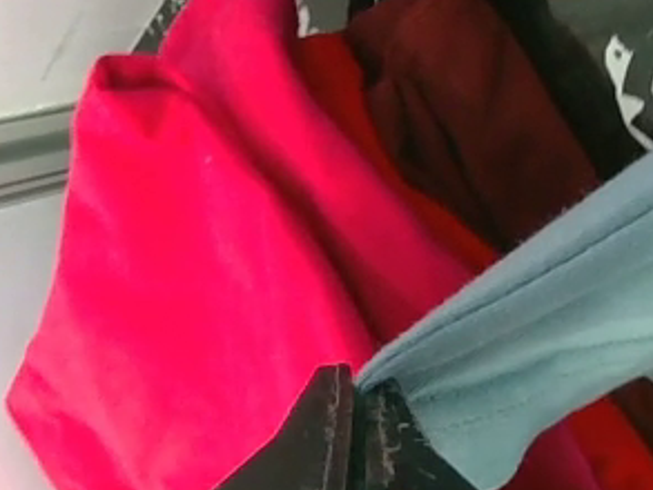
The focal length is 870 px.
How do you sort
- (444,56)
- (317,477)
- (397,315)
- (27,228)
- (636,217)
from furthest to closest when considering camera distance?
(27,228) → (444,56) → (397,315) → (636,217) → (317,477)

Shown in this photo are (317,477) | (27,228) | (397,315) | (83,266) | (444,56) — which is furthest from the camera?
(27,228)

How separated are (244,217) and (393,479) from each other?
5.42 inches

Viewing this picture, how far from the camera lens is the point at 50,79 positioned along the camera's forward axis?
0.388 meters

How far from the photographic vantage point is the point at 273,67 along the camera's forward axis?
23.2 cm

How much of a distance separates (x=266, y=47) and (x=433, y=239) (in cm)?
7.0

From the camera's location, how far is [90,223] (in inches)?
10.46

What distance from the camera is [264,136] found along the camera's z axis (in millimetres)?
228

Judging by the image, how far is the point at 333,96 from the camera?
243mm

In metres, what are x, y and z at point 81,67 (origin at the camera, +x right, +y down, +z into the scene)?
(-0.108, -0.078, 0.394)

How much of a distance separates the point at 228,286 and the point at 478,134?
0.266ft

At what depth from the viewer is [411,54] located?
24.8 cm

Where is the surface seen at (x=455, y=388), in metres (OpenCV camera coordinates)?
(0.023, 0.025, 0.149)

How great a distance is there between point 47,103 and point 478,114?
0.240m

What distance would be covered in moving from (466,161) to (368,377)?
4.89 inches

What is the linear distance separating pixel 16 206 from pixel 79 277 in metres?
0.149

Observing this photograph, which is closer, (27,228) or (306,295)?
(306,295)

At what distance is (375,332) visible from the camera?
20.4 centimetres

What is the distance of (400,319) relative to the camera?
206mm

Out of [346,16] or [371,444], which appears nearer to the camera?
[371,444]

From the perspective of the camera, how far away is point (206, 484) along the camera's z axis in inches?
10.74

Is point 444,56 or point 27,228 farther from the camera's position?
point 27,228

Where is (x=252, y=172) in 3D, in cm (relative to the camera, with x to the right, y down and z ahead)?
(-1.8, -1.8, 22.4)
